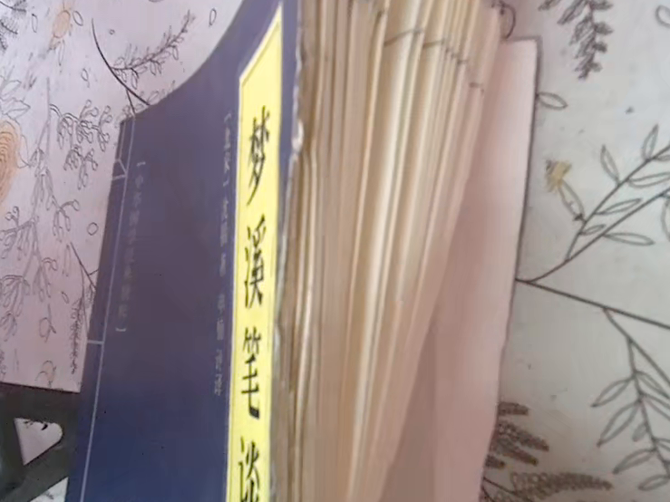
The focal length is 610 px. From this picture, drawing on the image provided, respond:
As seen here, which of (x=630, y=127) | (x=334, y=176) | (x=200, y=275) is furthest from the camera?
(x=200, y=275)

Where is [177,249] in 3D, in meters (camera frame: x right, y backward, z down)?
(-0.042, -0.159, 0.000)

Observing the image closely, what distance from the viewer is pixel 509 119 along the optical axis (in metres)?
0.136

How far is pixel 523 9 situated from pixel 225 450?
10.9 cm

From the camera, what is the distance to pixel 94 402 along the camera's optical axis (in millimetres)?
179

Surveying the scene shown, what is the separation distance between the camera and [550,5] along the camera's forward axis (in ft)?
0.451

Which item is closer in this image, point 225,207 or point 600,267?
point 600,267

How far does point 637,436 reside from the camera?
10.8 cm

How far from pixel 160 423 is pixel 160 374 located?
0.040ft

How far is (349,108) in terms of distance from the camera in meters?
0.104

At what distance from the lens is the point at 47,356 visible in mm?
219

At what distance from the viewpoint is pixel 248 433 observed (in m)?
0.103

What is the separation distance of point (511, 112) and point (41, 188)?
0.626 ft

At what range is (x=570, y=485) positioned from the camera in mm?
111

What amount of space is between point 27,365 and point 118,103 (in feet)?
0.325

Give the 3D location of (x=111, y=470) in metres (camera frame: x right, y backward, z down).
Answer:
(-0.064, -0.165, 0.059)

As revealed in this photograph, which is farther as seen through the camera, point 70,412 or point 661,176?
point 70,412

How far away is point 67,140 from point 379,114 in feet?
0.575

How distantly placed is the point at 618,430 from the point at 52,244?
0.205 metres

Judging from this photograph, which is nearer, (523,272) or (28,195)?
(523,272)

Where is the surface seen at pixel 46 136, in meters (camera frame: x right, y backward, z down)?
(-0.119, -0.251, -0.043)

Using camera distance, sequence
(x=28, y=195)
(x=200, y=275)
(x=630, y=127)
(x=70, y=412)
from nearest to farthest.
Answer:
1. (x=630, y=127)
2. (x=200, y=275)
3. (x=70, y=412)
4. (x=28, y=195)

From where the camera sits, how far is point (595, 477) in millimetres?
109
